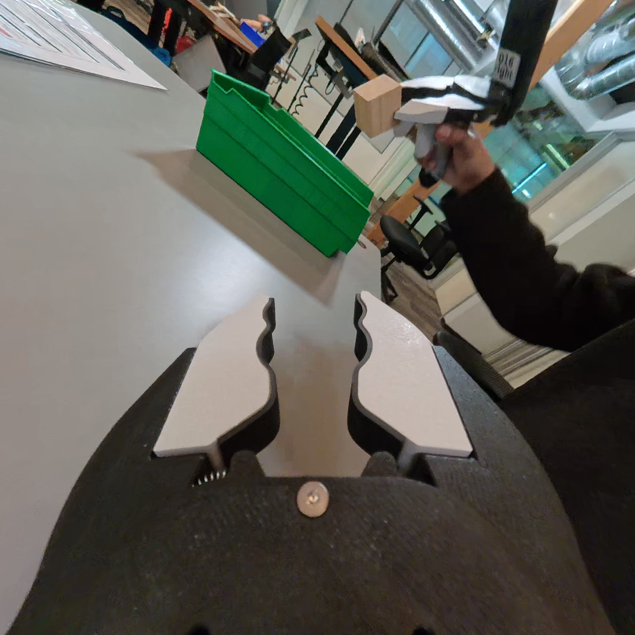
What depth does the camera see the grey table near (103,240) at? approx. 20.6 centimeters
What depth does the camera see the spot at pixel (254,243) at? approx. 33.9 centimeters
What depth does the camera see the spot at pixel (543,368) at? approx. 236.1 centimeters
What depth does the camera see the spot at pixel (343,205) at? approx. 39.6 centimeters
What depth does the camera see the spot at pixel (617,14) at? approx. 191.4 centimeters
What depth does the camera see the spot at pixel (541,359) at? approx. 244.0 centimeters
